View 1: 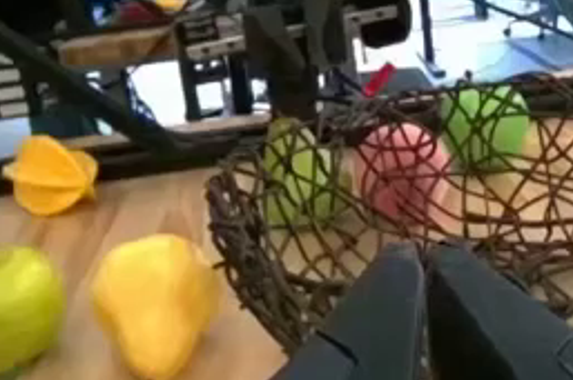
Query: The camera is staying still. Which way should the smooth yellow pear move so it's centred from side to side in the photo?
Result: Right.
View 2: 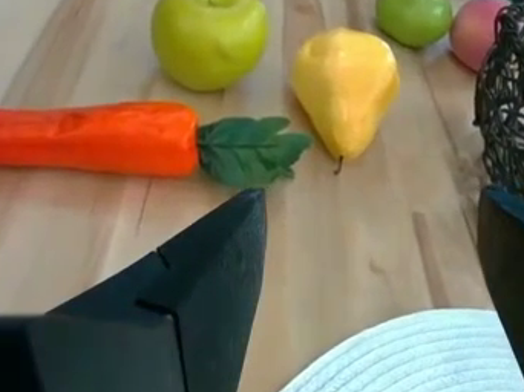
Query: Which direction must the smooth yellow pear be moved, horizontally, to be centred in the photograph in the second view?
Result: Left.
